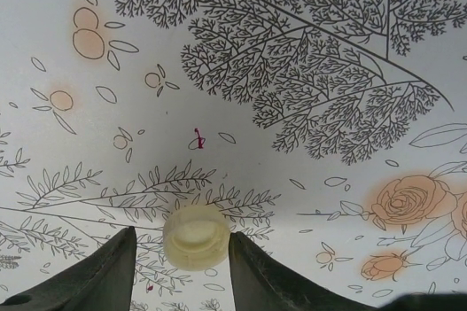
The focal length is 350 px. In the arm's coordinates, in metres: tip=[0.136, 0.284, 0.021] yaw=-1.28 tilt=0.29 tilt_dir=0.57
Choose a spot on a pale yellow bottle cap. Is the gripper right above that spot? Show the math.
Pale yellow bottle cap: pixel (197, 229)
Going straight down, the gripper lands at: (182, 236)
Gap right in the picture ≈ 0.007 m
Gap up in the picture ≈ 0.002 m
Picture right, in the arm's axes = (cos(yaw), sin(yaw)) = (cos(-1.28), sin(-1.28)) = (0.287, -0.958)
Picture up, in the arm's axes = (-sin(yaw), cos(yaw)) = (0.958, 0.287)
Move = gap right × picture right + gap up × picture up = 0.007 × (0.287, -0.958) + 0.002 × (0.958, 0.287) = (0.004, -0.006) m
Target = tip + move = (0.136, 0.284) + (0.004, -0.006) = (0.140, 0.278) m
Length of the move = √(0.004² + (-0.006)²) = 0.007 m
Lined up (within 0.02 m)? 0.007 < 0.02, so yes
